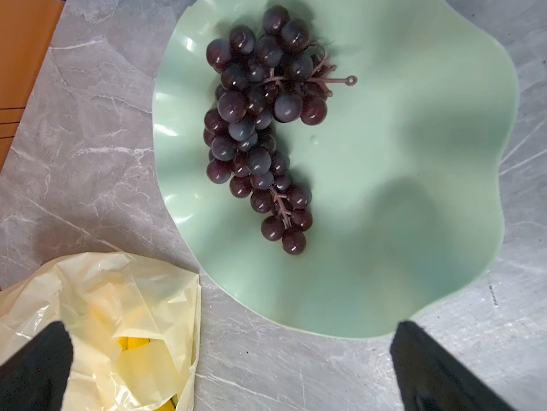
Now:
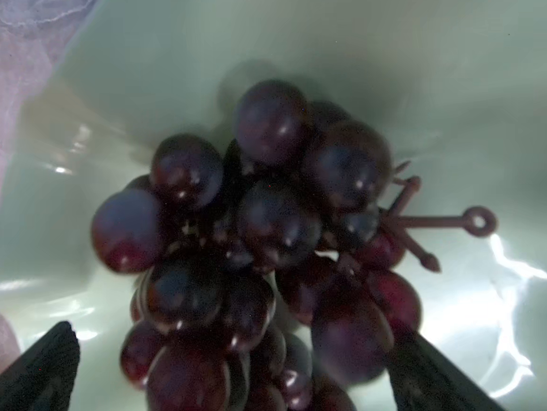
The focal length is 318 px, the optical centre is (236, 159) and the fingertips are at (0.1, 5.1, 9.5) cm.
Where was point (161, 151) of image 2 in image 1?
[232, 31]
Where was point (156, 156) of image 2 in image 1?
[230, 33]
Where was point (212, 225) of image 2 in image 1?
[248, 62]
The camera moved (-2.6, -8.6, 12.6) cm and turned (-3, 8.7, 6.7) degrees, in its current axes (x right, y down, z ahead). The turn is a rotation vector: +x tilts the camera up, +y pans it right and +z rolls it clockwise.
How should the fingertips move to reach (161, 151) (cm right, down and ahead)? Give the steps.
In image 1: (232, 31)
Lens distortion: small, but non-square pixels can throw off triangulation
Depth by eye ≈ 7.7 cm
Right of the camera = (x − centre x) × depth / focal length = (161 − 236) × 7.7 / 318 = -1.8 cm
Down from the camera = (y − centre y) × depth / focal length = (151 − 159) × 7.7 / 318 = -0.2 cm
From the fingertips = (right, down, depth) − fingertips = (-1.8, -0.2, 7.7) − (0.1, 5.1, 9.5) = (-1.9, -5.3, -1.8) cm
Between the fingers? no
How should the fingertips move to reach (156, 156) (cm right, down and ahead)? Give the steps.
In image 1: (230, 33)
Lens distortion: small, but non-square pixels can throw off triangulation
Depth by eye ≈ 7.7 cm
Right of the camera = (x − centre x) × depth / focal length = (156 − 236) × 7.7 / 318 = -1.9 cm
Down from the camera = (y − centre y) × depth / focal length = (156 − 159) × 7.7 / 318 = -0.1 cm
From the fingertips = (right, down, depth) − fingertips = (-1.9, -0.1, 7.7) − (0.1, 5.1, 9.5) = (-2.0, -5.2, -1.8) cm
Between the fingers? no
